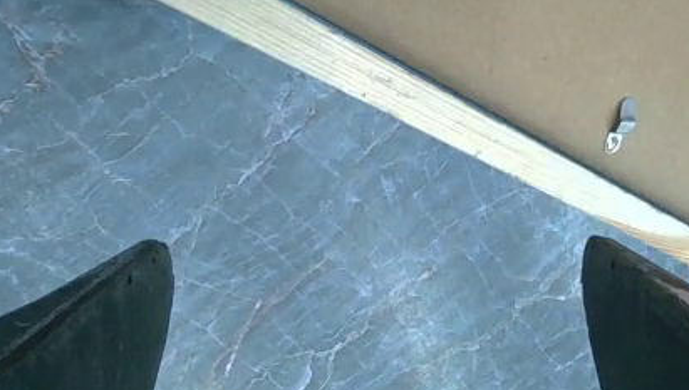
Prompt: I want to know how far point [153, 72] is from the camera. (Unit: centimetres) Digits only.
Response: 20.3

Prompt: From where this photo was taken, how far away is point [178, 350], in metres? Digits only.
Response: 0.254

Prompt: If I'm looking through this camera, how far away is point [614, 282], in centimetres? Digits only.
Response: 12.6

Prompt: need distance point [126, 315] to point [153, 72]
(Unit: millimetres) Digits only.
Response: 98

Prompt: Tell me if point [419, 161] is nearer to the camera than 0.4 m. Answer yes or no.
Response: Yes.

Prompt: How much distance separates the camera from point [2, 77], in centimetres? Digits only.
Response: 18.9

